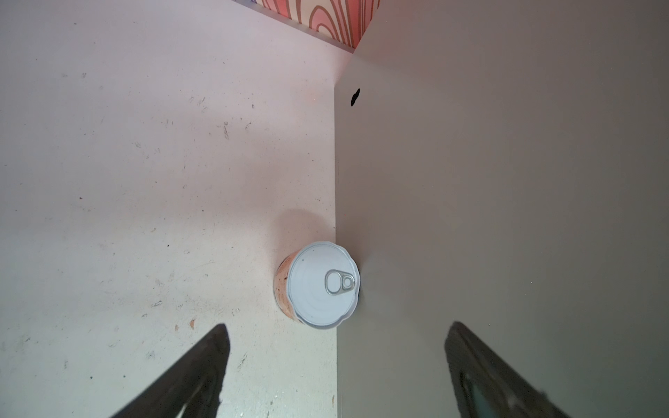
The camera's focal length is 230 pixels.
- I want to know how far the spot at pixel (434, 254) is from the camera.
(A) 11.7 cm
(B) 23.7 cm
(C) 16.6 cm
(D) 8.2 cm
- (C) 16.6 cm
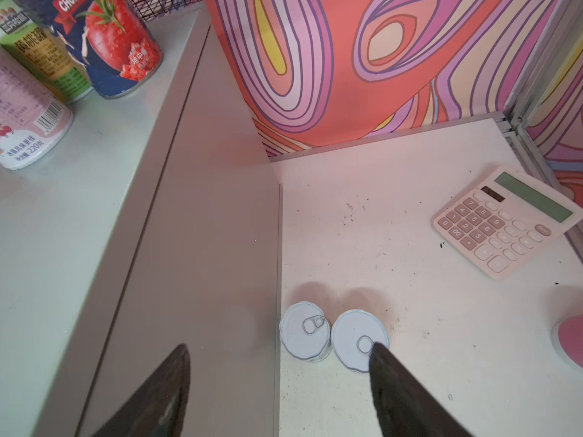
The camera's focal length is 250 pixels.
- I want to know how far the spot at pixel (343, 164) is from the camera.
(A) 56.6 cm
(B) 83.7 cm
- (A) 56.6 cm
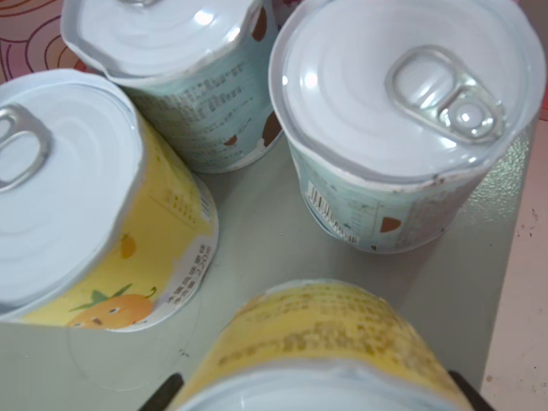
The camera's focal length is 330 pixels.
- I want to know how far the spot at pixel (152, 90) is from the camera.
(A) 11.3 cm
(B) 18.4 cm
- (A) 11.3 cm
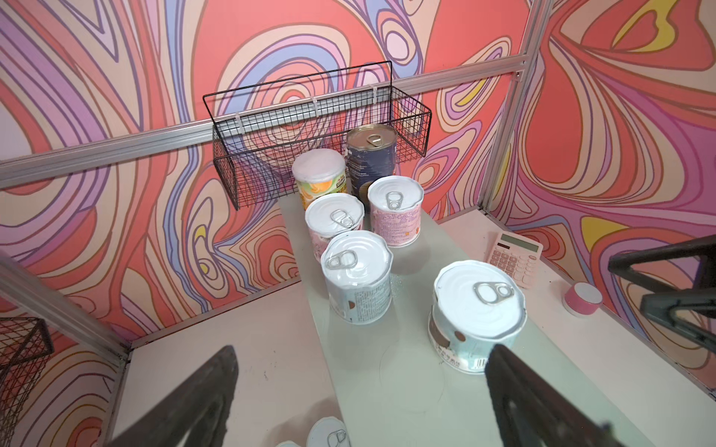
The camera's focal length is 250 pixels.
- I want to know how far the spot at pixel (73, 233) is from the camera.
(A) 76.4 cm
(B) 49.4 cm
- (B) 49.4 cm
